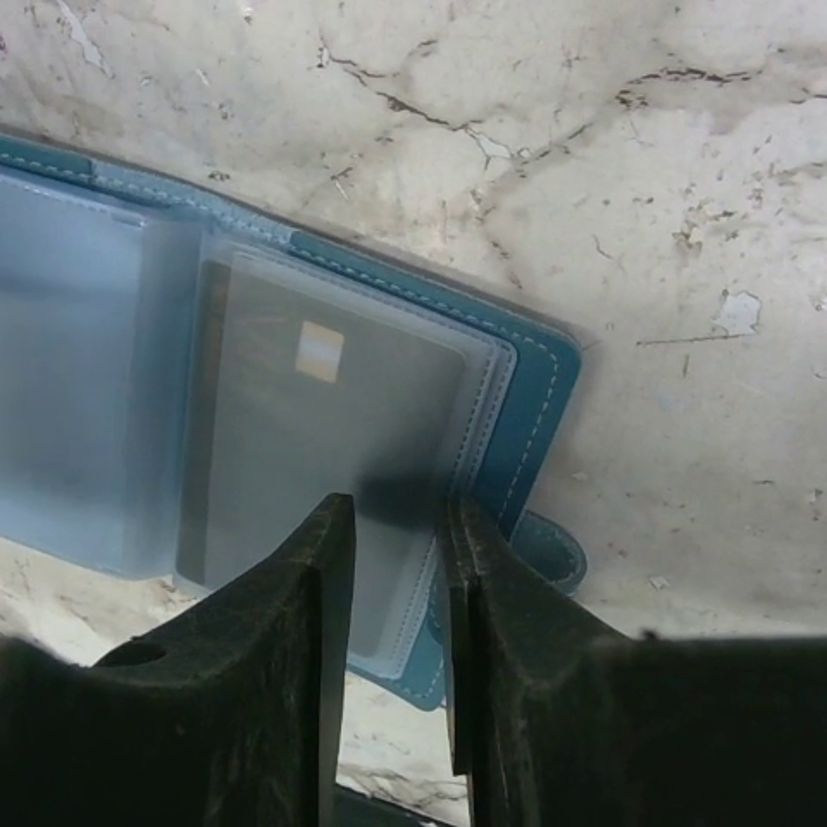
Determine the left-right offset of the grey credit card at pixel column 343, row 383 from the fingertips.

left: 10mm

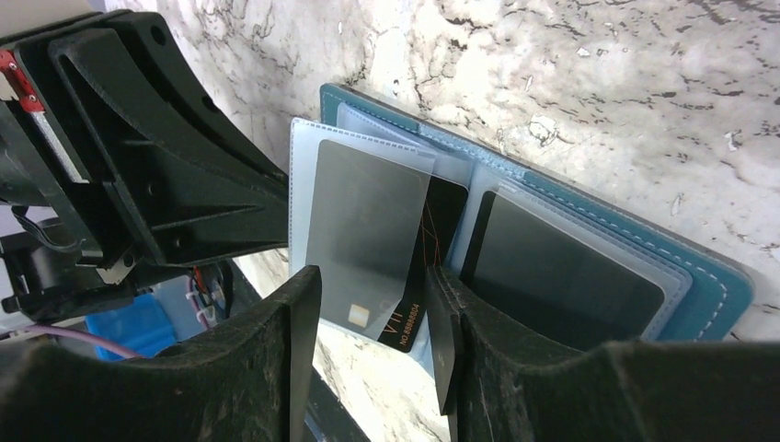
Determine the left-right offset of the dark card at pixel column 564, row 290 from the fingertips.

right: 53mm

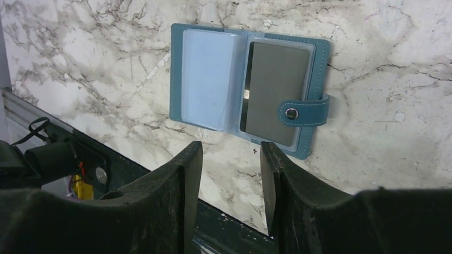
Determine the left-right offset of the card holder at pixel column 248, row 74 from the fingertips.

right: 12mm

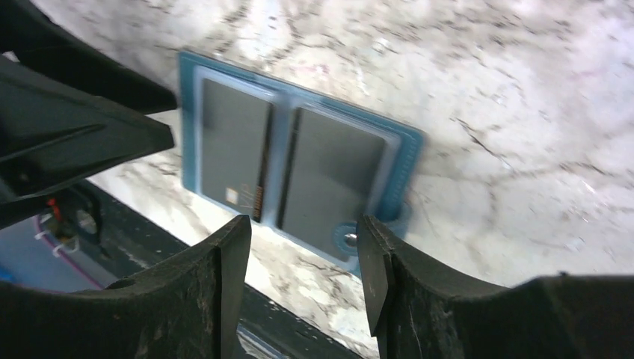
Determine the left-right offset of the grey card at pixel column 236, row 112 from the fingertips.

left: 44mm

